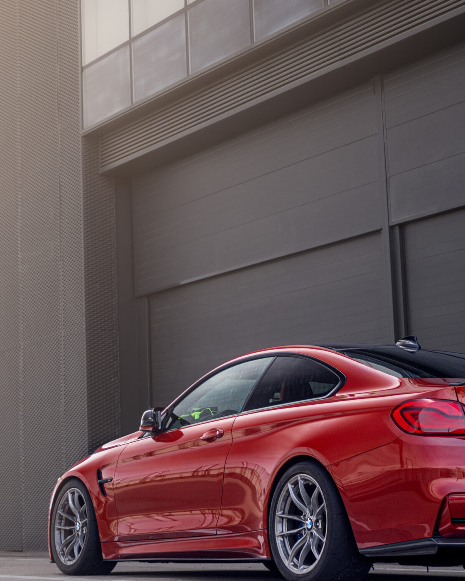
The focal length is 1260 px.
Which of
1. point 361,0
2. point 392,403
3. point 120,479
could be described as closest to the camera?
point 392,403

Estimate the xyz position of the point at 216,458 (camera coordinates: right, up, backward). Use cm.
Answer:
(-10, -107, -805)

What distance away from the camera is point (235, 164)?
17169 millimetres

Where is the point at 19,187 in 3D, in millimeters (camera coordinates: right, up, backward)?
(-3464, 1678, -20614)

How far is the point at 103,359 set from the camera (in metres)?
18.9

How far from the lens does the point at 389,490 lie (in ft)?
21.6

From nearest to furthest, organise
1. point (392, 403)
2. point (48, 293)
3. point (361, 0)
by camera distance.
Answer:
1. point (392, 403)
2. point (361, 0)
3. point (48, 293)

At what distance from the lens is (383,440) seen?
6.70m

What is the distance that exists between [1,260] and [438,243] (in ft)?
30.9

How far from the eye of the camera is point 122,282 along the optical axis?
62.9 ft

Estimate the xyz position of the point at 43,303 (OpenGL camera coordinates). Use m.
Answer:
(-2.95, -0.19, -19.78)

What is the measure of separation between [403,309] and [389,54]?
2.91 meters

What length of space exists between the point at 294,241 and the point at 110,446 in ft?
22.2

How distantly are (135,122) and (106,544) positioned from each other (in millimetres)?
10376

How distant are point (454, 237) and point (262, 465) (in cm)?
660

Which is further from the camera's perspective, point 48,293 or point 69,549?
point 48,293

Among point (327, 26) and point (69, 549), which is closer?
point (69, 549)

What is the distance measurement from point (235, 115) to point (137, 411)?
5.05 m

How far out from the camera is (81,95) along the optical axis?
770 inches

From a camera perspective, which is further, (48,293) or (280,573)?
(48,293)

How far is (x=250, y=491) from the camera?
25.1 feet

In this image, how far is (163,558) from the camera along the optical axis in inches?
340

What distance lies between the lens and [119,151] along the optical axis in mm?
19009
